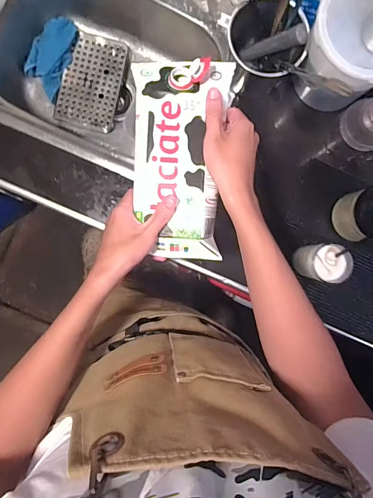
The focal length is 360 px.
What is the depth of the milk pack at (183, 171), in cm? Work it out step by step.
Edges: (183, 60), (171, 258)
Actual size: about 26.5 cm
Size in the image = sqrt((183 - 171)^2 + (258 - 60)^2) = 198 px
Depth = focal length * actual size / size in the image = 360 * 26.5 / 198 = 48.2 cm
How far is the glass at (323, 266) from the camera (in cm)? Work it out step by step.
Edges: (291, 258), (353, 266)
Actual size: about 11.8 cm
Size in the image = sqrt((353 - 291)^2 + (266 - 258)^2) = 63 px
Depth = focal length * actual size / size in the image = 360 * 11.8 / 63 = 67.4 cm
